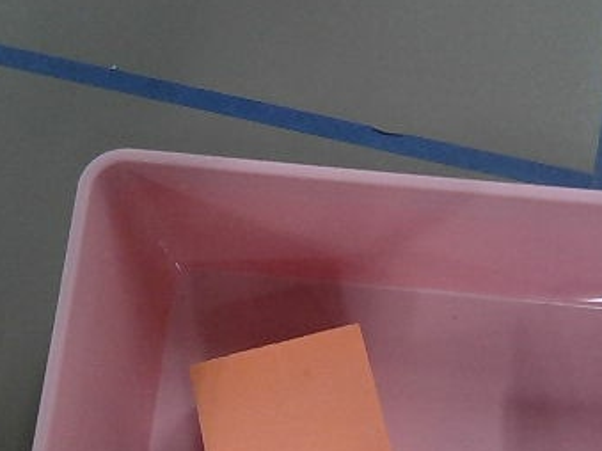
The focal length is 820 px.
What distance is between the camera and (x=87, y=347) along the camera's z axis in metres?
0.266

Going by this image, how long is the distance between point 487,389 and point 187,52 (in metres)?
0.204

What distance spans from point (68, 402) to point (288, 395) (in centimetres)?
7.3

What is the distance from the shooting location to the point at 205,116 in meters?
0.381

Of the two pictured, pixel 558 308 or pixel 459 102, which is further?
pixel 459 102

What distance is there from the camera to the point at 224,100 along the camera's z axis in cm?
38.3

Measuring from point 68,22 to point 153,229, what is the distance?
0.141 metres

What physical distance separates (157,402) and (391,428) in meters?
0.098

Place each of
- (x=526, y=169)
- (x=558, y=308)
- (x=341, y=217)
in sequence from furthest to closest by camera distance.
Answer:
(x=526, y=169), (x=558, y=308), (x=341, y=217)

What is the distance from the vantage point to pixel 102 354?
0.279 meters

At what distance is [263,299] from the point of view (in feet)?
1.146

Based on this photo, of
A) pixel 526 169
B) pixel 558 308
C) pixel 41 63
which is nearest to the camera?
pixel 558 308

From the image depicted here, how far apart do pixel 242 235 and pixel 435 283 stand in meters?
0.085

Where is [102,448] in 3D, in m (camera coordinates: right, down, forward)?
(-0.070, 0.078, 0.283)

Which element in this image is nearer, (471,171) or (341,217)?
(341,217)

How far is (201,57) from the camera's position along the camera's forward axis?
1.279ft

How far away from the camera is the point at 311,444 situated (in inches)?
10.75

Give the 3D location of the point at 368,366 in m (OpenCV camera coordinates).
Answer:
(0.023, 0.049, 0.280)

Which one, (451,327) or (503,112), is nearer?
(451,327)

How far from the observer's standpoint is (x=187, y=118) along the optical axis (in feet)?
1.250

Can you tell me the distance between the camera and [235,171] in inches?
10.33

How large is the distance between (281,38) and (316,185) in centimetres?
14.6

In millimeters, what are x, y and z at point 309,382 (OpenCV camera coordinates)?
(3, 54, 279)
